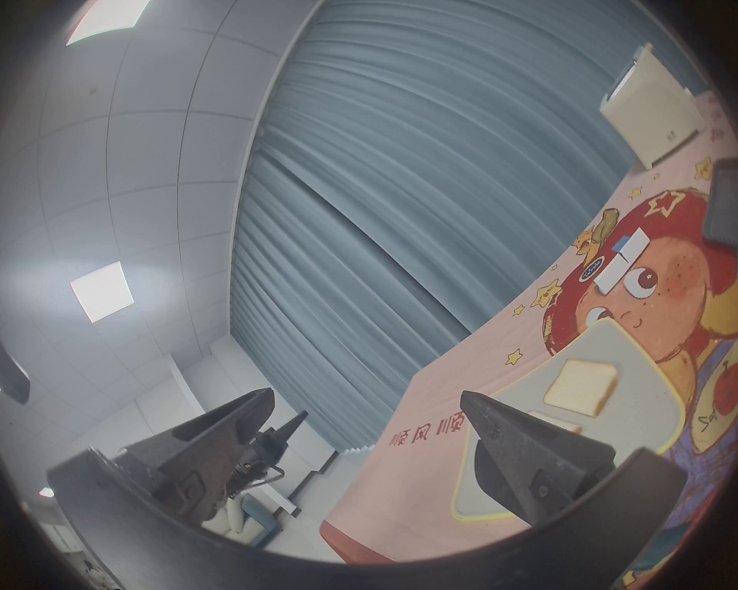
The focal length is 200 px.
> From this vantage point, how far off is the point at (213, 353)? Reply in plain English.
The range from the camera to the point at (213, 353) is 110 inches.
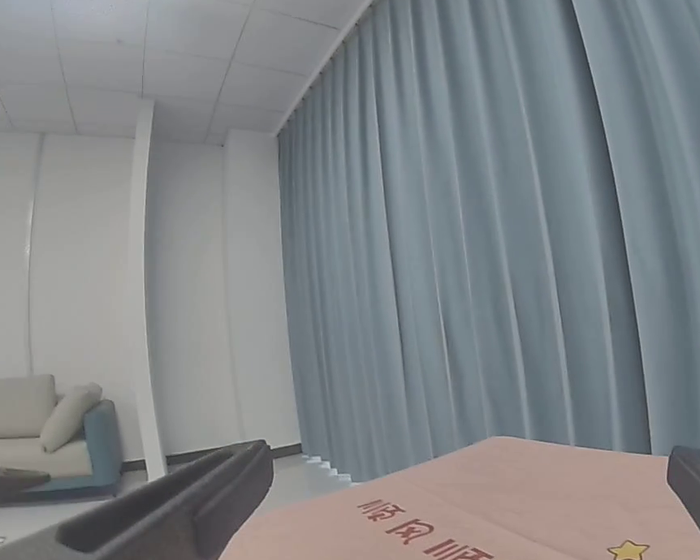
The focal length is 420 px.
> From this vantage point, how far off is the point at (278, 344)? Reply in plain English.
The range from the camera to the point at (278, 344) is 137 inches.
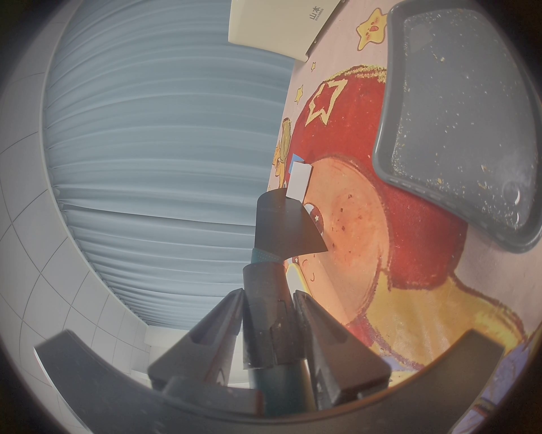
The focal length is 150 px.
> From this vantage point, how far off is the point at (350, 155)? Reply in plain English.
The range from the camera to the point at (350, 155) is 5 inches.
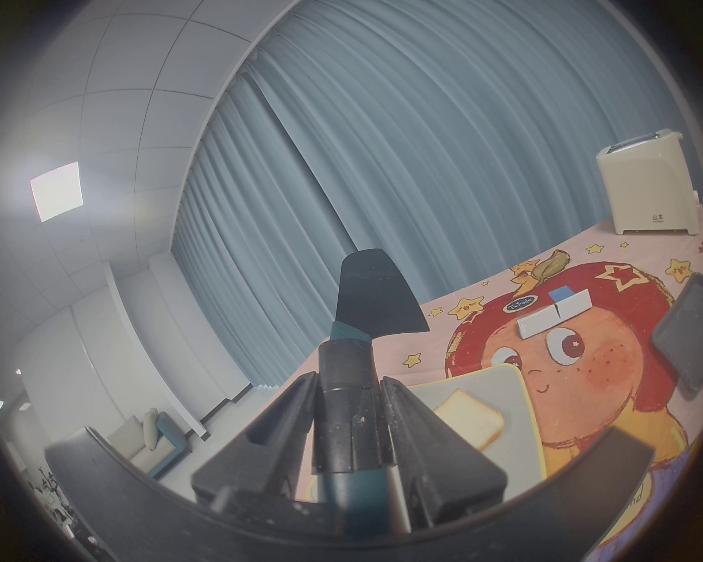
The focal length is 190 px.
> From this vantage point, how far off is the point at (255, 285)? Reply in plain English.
The range from the camera to the point at (255, 285) is 62 inches.
